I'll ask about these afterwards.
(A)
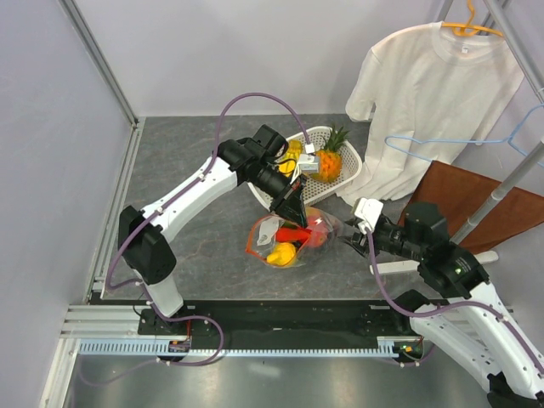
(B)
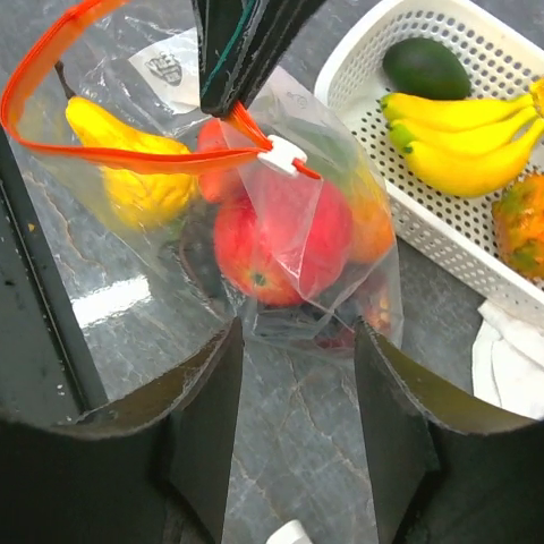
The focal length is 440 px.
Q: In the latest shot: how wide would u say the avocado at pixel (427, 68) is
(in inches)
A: 2.3 inches
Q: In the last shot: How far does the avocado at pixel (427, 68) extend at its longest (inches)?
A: 3.2 inches
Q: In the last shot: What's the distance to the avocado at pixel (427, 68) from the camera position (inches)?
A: 17.4 inches
